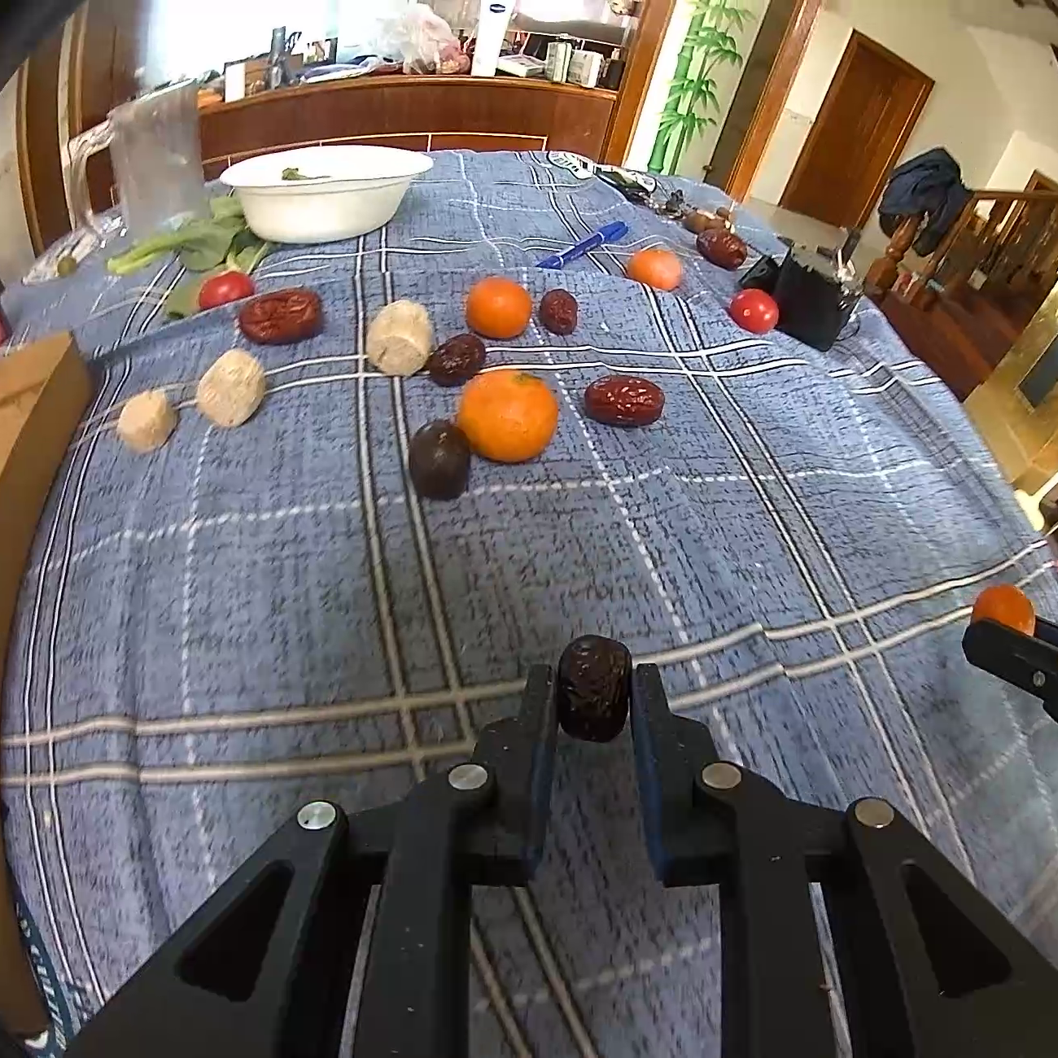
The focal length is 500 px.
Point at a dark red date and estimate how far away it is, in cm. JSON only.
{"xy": [594, 688], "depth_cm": 11.0}
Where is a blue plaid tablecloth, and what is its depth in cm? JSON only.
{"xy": [678, 530], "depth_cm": 17.9}
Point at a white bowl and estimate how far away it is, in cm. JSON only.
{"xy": [327, 194], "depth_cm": 21.0}
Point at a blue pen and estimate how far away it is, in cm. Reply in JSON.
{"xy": [592, 242], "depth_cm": 30.3}
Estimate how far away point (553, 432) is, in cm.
17.5
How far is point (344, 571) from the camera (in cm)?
14.2
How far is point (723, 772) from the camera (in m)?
0.07
